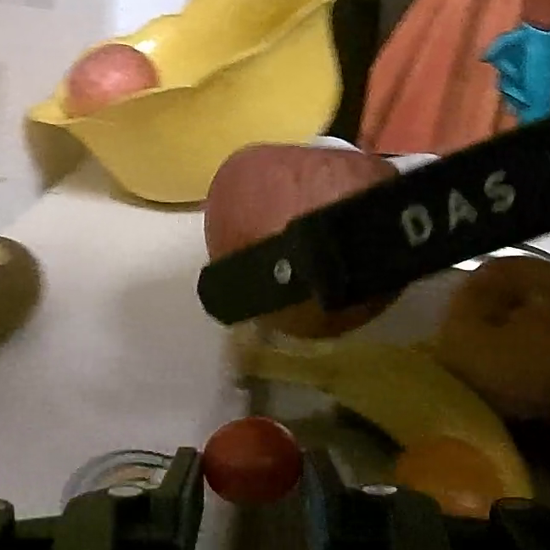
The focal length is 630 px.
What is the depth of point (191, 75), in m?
0.464
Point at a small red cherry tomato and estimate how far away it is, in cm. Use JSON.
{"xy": [252, 458], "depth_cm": 12.6}
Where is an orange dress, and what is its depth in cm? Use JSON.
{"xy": [526, 4], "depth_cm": 72.2}
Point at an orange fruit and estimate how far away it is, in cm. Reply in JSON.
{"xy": [450, 471], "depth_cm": 15.3}
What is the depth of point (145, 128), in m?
0.338
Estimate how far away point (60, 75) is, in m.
0.425
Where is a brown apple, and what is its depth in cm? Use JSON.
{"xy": [522, 335], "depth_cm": 20.5}
